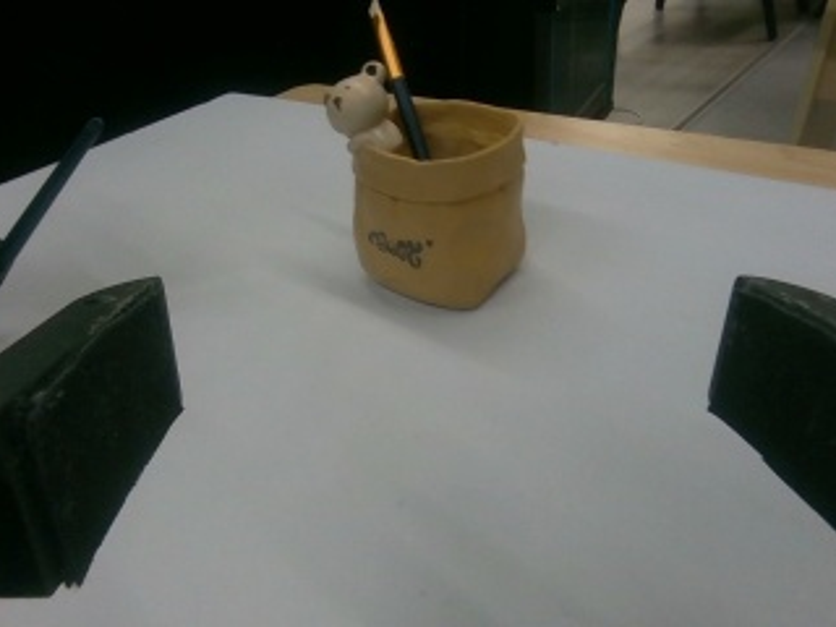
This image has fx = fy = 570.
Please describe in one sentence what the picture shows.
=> The picture shows a tan, sack-shaped container with a small bear figure on its rim and a slender brush-like or pen-like object inside, standing on a white surface between two dark gripper fingers.
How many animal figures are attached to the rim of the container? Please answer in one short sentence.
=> There is one animal figure attached to the rim.
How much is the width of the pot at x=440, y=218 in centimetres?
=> 7.6
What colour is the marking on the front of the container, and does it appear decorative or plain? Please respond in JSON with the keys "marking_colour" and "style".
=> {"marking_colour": "black", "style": "decorative"}
